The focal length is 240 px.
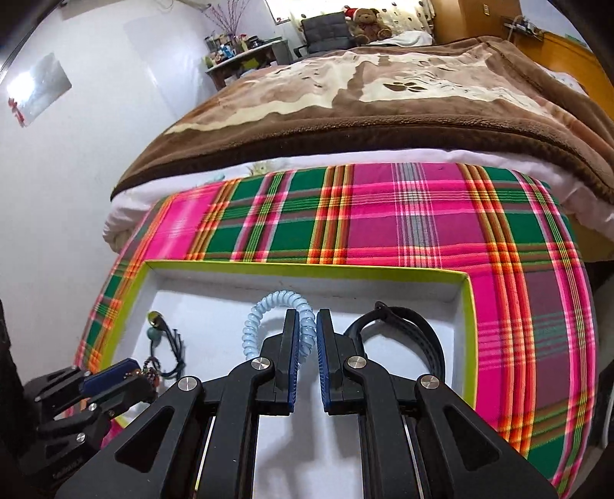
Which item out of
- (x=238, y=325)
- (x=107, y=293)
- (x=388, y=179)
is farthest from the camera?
(x=107, y=293)

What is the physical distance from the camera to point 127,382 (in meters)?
0.106

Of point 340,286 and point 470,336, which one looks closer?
point 470,336

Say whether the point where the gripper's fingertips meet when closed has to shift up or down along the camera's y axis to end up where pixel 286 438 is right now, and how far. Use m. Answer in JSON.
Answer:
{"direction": "down", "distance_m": 0.072}

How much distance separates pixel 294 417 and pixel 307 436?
0.015m

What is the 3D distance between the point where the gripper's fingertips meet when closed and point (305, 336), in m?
0.008

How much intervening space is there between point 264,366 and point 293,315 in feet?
0.135

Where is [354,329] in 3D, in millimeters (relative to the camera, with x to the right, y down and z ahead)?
(26, 39, 122)

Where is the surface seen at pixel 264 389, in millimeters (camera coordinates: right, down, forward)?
(-14, 44, 70)

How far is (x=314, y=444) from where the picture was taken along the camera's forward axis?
0.345 feet

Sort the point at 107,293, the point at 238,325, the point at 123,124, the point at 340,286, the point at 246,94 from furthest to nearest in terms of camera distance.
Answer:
the point at 123,124, the point at 246,94, the point at 107,293, the point at 238,325, the point at 340,286

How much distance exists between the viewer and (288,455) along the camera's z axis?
0.342 feet

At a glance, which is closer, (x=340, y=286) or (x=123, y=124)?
(x=340, y=286)

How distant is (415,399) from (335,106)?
576 mm

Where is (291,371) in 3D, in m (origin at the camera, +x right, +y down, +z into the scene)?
(-0.005, 0.040, 0.077)

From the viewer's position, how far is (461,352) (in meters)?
0.098

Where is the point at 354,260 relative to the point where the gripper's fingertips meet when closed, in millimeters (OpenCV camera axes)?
(34, -34, 41)

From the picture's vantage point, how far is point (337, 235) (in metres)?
0.188

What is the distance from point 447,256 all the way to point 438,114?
276mm

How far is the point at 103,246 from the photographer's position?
102.7 centimetres

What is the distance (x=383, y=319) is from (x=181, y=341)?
0.514 feet

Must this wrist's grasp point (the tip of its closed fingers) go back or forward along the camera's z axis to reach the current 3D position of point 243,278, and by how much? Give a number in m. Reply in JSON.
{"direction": "forward", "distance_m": 0.041}

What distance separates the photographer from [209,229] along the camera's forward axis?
0.247 m

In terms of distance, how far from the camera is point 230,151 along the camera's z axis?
401 millimetres

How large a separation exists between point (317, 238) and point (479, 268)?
0.422 feet

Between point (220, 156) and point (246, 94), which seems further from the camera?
point (246, 94)

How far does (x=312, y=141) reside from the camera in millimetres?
342
